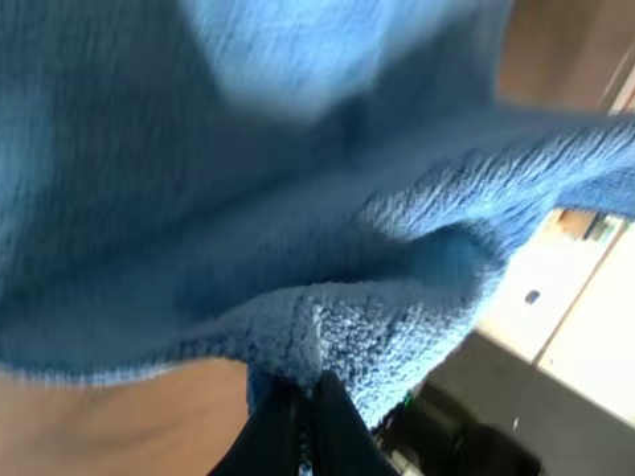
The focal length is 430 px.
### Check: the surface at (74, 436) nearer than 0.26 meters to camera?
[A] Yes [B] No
A

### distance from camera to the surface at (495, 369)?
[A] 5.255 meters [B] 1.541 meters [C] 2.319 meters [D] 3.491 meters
D

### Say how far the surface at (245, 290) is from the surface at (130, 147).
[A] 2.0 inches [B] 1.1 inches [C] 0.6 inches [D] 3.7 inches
A

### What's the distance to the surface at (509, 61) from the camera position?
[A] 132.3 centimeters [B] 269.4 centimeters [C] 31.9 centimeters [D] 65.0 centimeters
C

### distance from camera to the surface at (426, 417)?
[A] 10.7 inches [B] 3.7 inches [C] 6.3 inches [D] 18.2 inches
D

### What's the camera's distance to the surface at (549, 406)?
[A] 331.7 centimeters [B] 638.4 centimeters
A

